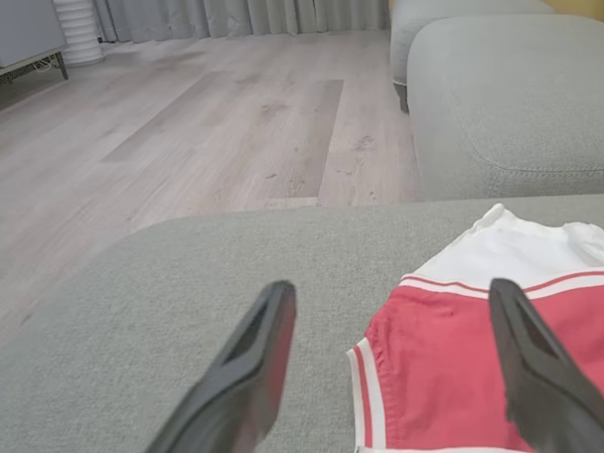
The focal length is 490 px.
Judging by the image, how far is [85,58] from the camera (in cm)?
303.4

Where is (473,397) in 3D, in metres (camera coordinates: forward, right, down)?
(0.207, 0.077, 0.078)

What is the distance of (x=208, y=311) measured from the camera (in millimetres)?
321

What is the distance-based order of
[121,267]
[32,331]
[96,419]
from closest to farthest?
1. [96,419]
2. [32,331]
3. [121,267]

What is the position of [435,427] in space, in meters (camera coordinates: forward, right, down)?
(0.201, 0.058, 0.089)

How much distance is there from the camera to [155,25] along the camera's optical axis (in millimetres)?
3616

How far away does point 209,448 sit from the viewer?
0.07 metres

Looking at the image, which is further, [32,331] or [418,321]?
[32,331]

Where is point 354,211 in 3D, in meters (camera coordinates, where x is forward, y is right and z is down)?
(0.428, 0.046, -0.013)

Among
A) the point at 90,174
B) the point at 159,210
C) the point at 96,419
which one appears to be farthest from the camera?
the point at 90,174

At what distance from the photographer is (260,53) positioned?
296.5 centimetres

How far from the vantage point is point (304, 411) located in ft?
0.77

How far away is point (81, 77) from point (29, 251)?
6.028 ft

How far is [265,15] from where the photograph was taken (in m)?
3.50

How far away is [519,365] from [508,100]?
70.1 cm

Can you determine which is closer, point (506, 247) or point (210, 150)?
point (506, 247)

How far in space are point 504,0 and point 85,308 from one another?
1864 mm

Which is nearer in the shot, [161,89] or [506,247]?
[506,247]

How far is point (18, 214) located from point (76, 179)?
0.21m

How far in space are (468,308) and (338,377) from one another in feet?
0.27

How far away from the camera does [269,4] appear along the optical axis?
11.390 ft

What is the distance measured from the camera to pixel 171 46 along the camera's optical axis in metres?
3.39

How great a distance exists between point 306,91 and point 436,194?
1.53 m
